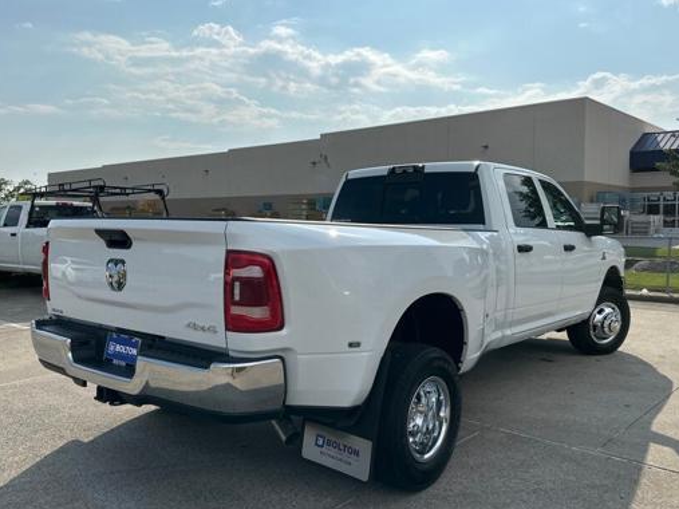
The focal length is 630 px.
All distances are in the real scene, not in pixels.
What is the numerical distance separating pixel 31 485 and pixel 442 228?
2.95 meters

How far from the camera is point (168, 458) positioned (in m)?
4.10

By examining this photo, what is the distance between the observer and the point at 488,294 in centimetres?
449

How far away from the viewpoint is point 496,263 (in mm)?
4585

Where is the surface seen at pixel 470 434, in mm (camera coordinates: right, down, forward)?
(967, 1327, 4636)

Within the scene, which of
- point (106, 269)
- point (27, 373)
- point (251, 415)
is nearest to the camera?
point (251, 415)

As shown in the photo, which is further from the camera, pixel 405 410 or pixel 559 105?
pixel 559 105

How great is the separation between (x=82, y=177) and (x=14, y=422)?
64885 mm

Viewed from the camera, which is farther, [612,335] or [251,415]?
[612,335]

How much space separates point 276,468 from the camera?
13.0 feet

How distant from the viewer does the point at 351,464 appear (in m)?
3.43

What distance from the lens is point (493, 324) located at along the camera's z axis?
467cm

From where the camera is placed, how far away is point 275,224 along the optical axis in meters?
3.09

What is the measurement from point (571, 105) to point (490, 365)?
27824mm

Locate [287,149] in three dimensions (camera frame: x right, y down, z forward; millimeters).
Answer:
(-3717, -7484, 44816)

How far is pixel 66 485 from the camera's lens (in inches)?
146

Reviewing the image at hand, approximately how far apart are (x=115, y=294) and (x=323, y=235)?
132 cm

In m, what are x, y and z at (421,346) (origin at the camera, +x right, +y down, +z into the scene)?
(0.48, 0.54, 3.73)

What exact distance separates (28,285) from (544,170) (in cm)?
2598

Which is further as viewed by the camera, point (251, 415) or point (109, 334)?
point (109, 334)

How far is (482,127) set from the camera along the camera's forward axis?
3446 centimetres

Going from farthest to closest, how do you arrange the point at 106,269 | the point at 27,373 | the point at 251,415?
the point at 27,373 → the point at 106,269 → the point at 251,415

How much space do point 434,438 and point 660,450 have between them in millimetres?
1739
